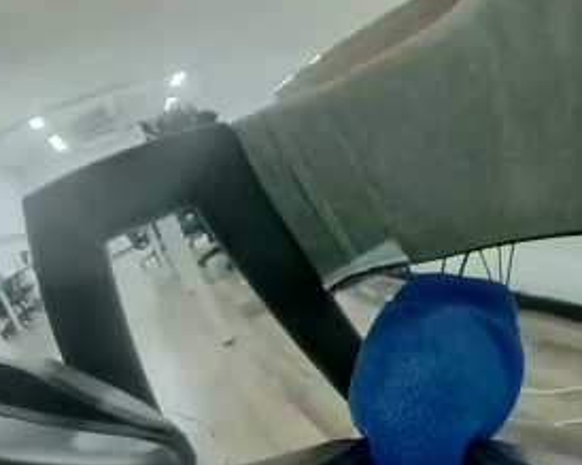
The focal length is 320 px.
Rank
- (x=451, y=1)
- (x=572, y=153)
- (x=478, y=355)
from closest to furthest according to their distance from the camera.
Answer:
(x=478, y=355)
(x=572, y=153)
(x=451, y=1)

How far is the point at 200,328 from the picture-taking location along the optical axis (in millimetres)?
1730

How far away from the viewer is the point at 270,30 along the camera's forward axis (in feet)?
13.434

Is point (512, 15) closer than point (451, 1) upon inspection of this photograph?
Yes

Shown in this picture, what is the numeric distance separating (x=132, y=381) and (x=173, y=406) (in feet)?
3.729

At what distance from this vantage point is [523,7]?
0.132 meters

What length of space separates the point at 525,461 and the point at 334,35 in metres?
5.141

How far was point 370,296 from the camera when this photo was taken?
4.267 feet

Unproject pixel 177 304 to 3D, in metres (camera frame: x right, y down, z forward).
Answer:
(-0.812, 0.480, 2.348)

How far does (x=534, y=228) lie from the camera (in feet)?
0.496

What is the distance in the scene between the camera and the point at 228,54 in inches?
163.15

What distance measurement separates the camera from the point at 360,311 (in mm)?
1218

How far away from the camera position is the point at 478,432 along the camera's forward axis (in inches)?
2.91

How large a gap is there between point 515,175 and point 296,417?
32.65 inches

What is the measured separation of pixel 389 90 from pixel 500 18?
0.077 metres

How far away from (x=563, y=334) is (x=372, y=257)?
2.706 feet

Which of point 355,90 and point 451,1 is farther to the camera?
point 451,1

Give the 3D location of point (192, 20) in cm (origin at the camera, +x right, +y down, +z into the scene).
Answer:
(-129.5, -245.4, 374.5)

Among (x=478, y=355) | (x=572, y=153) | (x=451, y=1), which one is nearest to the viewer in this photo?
(x=478, y=355)

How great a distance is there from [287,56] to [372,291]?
13.241 ft

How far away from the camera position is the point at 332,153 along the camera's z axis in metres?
0.174

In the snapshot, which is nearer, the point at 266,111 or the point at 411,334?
the point at 411,334

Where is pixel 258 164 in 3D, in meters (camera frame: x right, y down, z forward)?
(-0.018, -0.035, 0.178)
